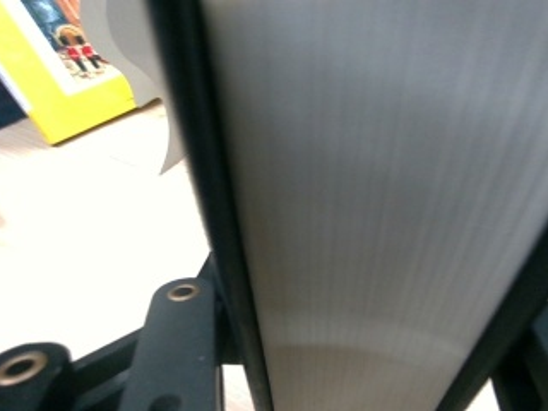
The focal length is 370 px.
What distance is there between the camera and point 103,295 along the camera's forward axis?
26.6 centimetres

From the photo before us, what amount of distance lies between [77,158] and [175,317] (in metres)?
0.389

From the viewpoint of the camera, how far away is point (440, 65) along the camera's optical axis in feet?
0.122

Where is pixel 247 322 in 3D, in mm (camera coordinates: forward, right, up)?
(68, -5, -21)

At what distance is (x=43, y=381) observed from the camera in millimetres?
59

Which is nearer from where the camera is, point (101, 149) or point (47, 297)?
point (47, 297)

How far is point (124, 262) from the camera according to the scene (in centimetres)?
28.7

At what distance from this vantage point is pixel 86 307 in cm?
25.9

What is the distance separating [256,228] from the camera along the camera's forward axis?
0.055 metres

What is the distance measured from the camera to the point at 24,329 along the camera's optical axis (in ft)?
0.824

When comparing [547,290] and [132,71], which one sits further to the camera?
[132,71]

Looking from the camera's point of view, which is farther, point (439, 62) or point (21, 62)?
point (21, 62)

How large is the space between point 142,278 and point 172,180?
0.114m

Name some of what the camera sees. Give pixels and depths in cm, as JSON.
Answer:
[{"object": "black book", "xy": [391, 197], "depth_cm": 4.7}]

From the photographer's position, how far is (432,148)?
0.042 metres

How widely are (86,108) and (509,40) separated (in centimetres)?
47.6

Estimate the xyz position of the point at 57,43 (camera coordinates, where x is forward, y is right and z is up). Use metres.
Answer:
(0.422, -0.232, 0.175)
